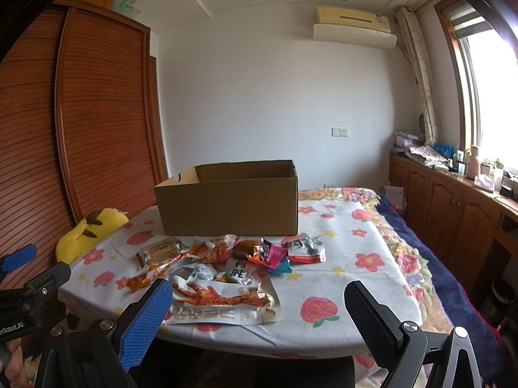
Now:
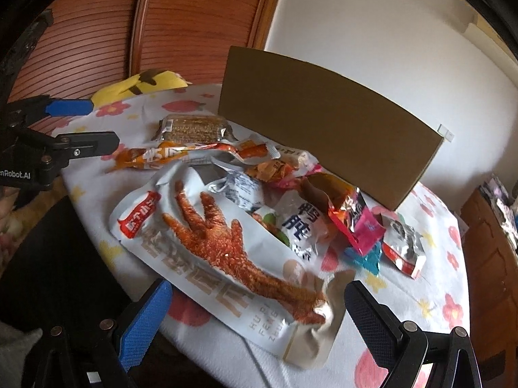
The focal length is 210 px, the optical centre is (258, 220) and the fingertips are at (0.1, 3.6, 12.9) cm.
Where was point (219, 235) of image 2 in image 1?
[206, 294]
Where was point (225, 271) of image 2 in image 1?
[217, 304]
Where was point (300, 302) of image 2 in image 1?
[252, 298]
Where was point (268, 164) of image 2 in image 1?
[210, 252]
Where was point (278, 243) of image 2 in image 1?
[231, 284]
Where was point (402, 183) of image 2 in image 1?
[290, 218]
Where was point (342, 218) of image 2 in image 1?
[257, 258]
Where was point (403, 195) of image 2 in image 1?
[295, 223]
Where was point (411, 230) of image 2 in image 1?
[306, 239]
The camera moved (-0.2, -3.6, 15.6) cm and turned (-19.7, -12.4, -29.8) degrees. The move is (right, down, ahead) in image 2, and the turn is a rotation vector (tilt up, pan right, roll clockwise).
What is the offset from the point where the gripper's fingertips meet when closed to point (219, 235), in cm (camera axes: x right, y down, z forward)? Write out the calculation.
Match in image 1: (206, 294)
Lens distortion: too large to triangulate
Depth ≈ 12.1 cm
Right of the camera = (x − centre x) × depth / focal length = (219 − 258) × 12.1 / 210 = -2.2 cm
Down from the camera = (y − centre y) × depth / focal length = (235 − 220) × 12.1 / 210 = 0.9 cm
From the fingertips = (right, down, depth) − fingertips = (-2.2, 0.9, 12.1) − (0.1, 3.6, 12.9) = (-2.3, -2.7, -0.8) cm
Between the fingers? no
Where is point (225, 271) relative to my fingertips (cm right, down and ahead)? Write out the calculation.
Match in image 1: (217, 304)
Lens distortion: too large to triangulate
Depth ≈ 11.3 cm
Right of the camera ≈ -1.8 cm
Down from the camera ≈ 2.9 cm
From the fingertips = (right, down, depth) − fingertips = (-1.8, 2.9, 11.3) − (0.1, 3.6, 12.9) = (-1.9, -0.7, -1.6) cm
Between the fingers? maybe
